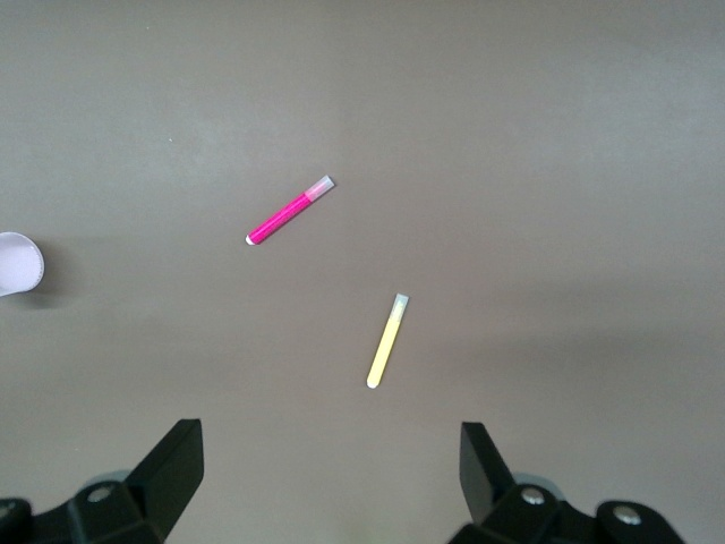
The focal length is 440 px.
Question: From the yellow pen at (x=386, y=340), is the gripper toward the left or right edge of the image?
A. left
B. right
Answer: A

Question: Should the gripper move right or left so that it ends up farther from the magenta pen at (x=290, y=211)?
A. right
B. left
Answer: A

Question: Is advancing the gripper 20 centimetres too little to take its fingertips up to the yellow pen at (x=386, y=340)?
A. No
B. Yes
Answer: B

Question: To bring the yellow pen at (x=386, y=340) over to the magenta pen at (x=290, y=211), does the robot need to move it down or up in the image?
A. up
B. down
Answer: A

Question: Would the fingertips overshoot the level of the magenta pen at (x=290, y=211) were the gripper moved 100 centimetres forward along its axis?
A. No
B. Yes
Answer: B

